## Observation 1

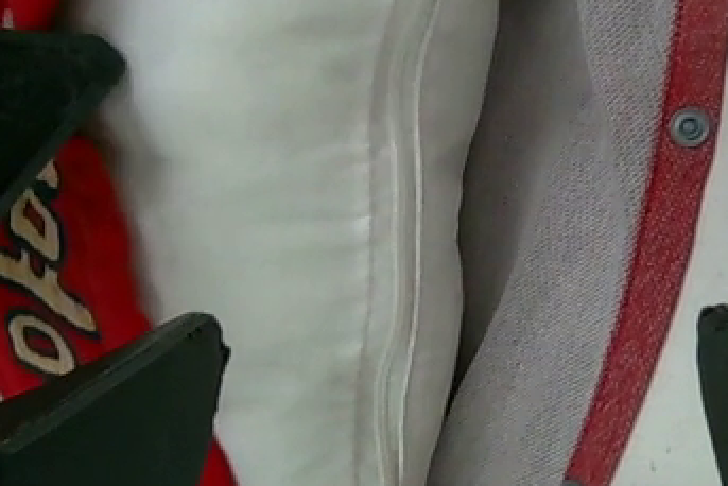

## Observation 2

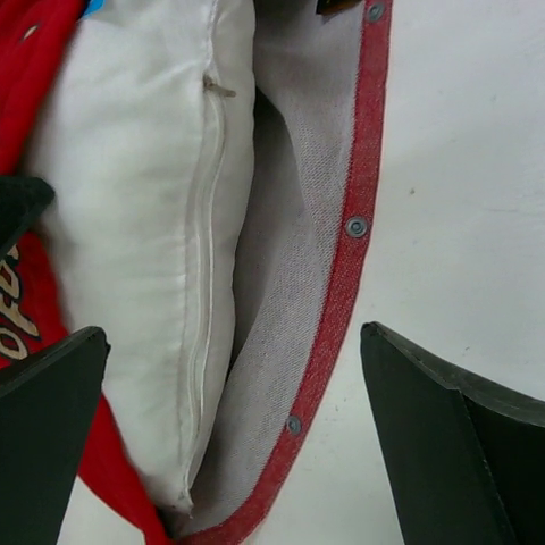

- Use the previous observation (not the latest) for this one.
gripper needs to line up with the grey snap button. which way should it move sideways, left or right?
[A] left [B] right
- [B] right
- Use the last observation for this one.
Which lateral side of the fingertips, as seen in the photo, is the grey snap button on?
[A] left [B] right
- [B] right
